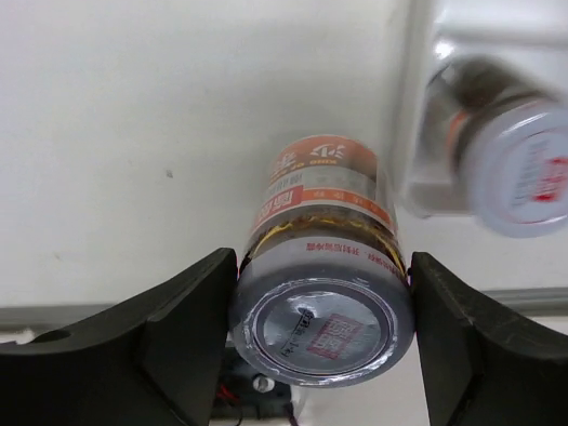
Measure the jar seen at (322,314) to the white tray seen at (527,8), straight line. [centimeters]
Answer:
21.0 centimeters
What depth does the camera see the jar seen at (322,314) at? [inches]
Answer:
5.1 inches
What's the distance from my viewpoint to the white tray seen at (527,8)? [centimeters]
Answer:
23.4 centimeters
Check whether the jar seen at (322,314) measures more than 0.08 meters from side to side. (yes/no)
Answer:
no
